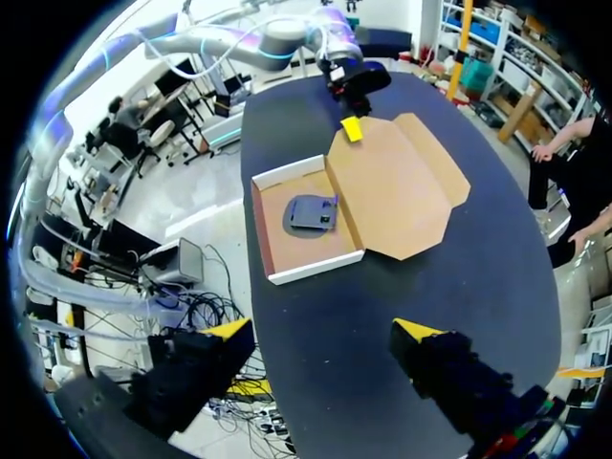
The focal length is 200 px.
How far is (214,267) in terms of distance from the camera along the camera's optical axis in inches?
41.89

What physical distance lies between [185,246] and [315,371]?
1.023 metres

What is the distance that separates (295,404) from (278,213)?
0.335m

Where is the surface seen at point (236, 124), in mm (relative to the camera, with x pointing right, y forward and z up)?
(-690, 1332, 995)

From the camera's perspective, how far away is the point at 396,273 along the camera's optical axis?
301 millimetres

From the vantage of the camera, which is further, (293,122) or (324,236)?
(293,122)

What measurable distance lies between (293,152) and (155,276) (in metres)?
1.058

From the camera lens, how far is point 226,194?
1.363 m

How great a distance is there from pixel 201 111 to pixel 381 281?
316.1 cm

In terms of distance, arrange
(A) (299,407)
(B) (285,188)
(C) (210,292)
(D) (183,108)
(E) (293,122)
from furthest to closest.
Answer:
(D) (183,108), (C) (210,292), (E) (293,122), (B) (285,188), (A) (299,407)

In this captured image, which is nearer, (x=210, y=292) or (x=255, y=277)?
(x=255, y=277)

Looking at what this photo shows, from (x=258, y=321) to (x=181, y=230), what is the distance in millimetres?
1447

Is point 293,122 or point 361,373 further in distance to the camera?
point 293,122

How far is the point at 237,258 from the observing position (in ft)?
3.509

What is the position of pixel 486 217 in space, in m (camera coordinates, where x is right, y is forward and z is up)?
(0.349, 0.312, 0.059)

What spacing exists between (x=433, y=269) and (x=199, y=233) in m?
1.455

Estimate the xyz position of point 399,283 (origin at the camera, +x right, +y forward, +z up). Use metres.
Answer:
(0.124, 0.295, -0.060)

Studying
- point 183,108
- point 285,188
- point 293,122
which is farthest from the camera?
point 183,108

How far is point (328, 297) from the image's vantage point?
30.1 cm

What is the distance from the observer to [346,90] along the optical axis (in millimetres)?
276

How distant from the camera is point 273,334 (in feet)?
0.954

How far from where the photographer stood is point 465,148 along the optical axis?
378 millimetres

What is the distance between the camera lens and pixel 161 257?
82.9cm
